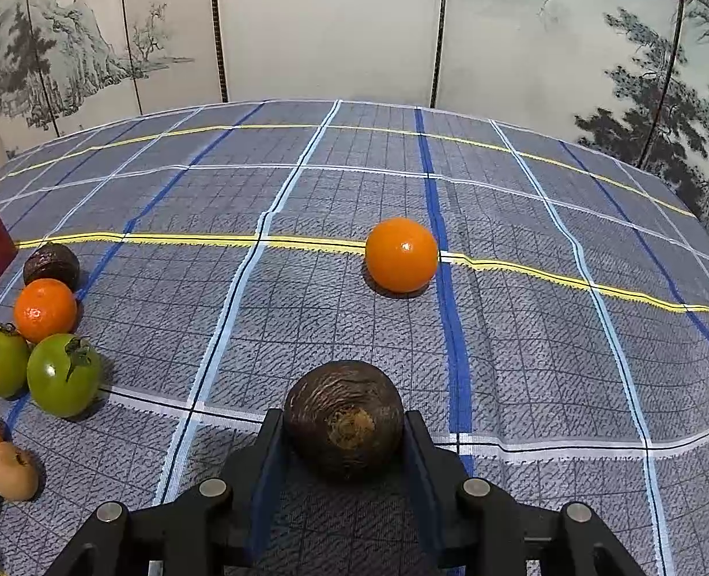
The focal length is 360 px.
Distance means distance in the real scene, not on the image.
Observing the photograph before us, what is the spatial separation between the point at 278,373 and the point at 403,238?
80 mm

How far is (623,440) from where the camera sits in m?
0.114

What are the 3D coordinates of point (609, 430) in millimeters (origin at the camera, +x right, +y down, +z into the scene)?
(115, 59, 118)

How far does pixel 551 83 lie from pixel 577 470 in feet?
2.488

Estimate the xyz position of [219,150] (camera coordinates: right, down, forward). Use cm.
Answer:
(-12.8, -13.8, 31.0)

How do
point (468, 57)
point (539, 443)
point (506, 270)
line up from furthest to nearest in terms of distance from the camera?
point (468, 57) → point (506, 270) → point (539, 443)

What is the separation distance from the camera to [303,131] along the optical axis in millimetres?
341

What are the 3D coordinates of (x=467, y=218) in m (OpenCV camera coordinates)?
(0.076, -0.048, 0.229)

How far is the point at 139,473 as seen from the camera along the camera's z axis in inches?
4.00

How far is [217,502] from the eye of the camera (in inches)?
2.50

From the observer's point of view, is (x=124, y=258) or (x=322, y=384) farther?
(x=124, y=258)

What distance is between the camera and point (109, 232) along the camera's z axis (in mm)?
214

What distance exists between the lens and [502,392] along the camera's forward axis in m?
0.133

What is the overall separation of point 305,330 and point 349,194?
0.407ft

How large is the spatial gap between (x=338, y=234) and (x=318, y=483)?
14.0 cm

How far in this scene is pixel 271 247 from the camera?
19.7 cm

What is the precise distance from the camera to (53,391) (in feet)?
0.318

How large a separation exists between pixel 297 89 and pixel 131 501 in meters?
0.842

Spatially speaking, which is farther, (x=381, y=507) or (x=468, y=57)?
(x=468, y=57)

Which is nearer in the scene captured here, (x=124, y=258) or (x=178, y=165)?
(x=124, y=258)

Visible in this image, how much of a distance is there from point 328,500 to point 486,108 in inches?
31.45

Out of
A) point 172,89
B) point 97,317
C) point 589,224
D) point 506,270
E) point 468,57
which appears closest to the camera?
point 97,317

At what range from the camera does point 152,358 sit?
0.140 m
